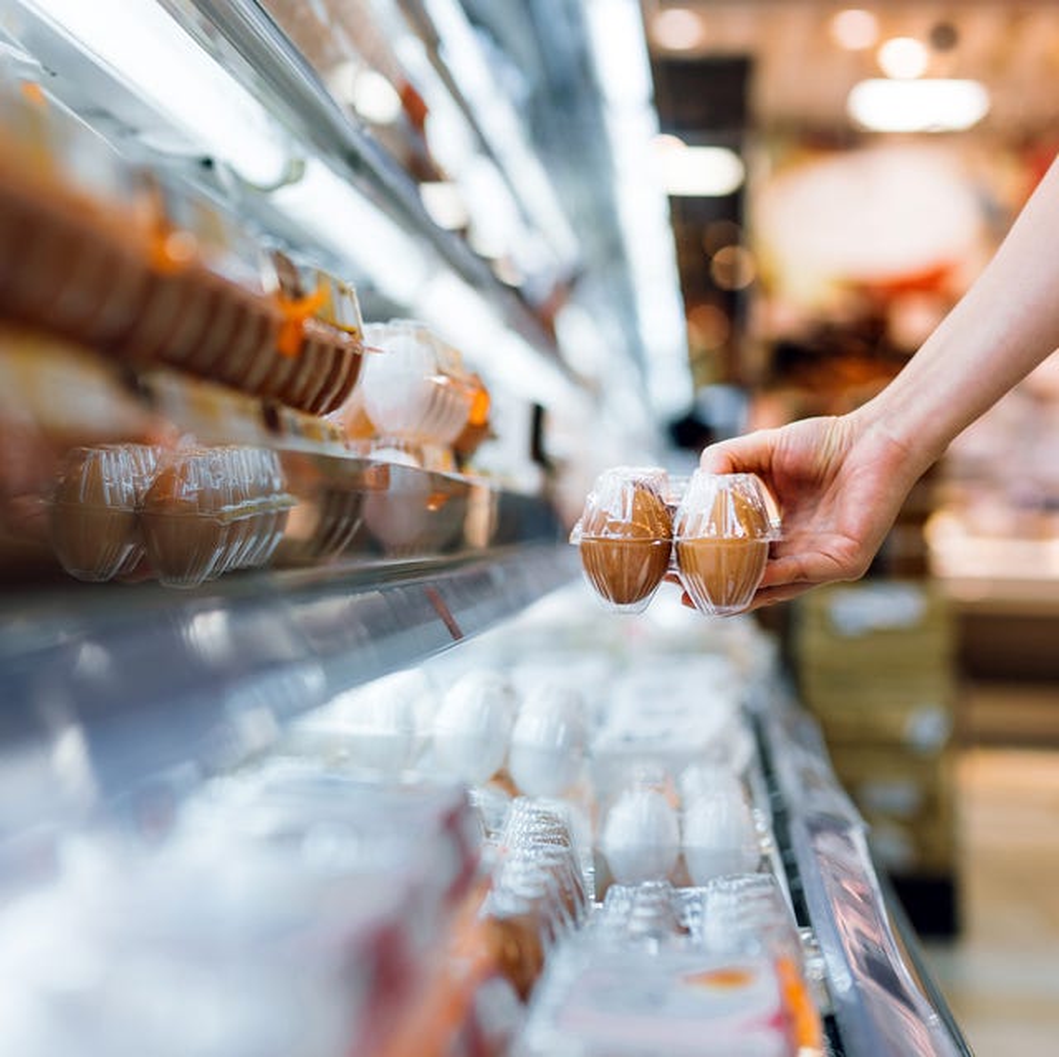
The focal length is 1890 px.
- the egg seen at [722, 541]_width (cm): 4.4
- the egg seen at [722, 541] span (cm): 6.8
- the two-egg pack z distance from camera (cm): 92.6
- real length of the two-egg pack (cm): 9.9
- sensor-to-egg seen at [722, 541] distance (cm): 90.9
